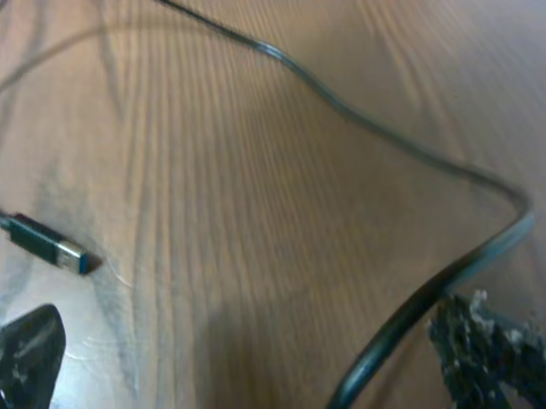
Pixel column 234, row 350 appears at a camera distance of 6.1 in.
Of the two, pixel column 486, row 31 and pixel column 267, row 243, the farther is pixel column 486, row 31.
The range offset of pixel column 57, row 67 beyond pixel column 213, row 275 is 2.1 in.
The scene depth at pixel column 325, row 100 is 9.3 in.
The camera is separated from pixel column 397, row 259 by 7.4 in.
